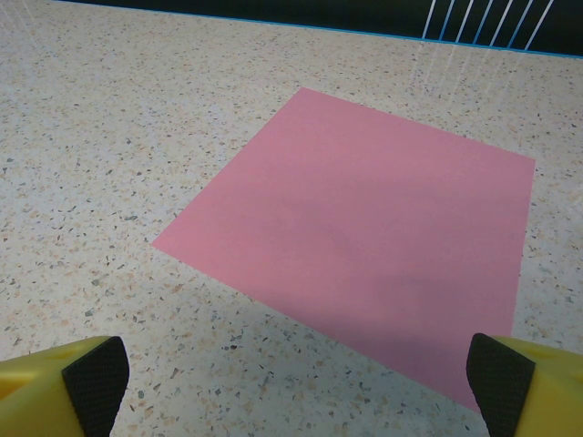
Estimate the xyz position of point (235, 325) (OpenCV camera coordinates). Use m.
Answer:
(-0.028, 0.051, 0.174)

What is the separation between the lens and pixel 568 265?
0.201m

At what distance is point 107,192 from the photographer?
0.227m

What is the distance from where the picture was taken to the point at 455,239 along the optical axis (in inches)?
8.30

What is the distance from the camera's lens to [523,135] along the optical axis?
27.7 centimetres

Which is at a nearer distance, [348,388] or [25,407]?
[25,407]

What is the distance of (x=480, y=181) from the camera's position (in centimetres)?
24.2

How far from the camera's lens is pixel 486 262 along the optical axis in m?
0.201

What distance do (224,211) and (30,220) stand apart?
0.115m

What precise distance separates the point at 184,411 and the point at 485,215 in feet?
0.662

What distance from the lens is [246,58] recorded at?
33.8 cm

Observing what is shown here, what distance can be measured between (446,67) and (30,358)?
37.8cm

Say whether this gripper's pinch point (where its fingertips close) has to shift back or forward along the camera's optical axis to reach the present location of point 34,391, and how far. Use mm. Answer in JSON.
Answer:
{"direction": "back", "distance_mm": 30}

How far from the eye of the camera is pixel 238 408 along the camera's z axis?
0.151m

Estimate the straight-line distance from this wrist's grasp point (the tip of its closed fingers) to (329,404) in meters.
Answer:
0.076

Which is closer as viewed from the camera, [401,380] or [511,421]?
[511,421]

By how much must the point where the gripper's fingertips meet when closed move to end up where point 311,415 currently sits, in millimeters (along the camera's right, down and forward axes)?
(7, 47, 57)

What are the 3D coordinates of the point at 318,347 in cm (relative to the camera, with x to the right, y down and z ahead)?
(1.2, 5.9, 16.9)

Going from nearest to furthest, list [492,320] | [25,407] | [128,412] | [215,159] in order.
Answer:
1. [25,407]
2. [128,412]
3. [492,320]
4. [215,159]

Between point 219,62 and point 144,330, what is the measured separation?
25.9cm

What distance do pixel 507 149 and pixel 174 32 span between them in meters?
0.336

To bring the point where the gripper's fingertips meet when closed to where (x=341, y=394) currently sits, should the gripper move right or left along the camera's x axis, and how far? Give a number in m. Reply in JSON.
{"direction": "right", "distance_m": 0.020}

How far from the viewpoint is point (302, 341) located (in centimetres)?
17.0

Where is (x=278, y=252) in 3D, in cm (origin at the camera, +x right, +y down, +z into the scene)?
(-0.8, 1.7, 20.2)

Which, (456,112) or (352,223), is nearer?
(352,223)

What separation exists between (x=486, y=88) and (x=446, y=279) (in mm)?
216

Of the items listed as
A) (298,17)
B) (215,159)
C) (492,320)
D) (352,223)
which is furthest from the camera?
(298,17)
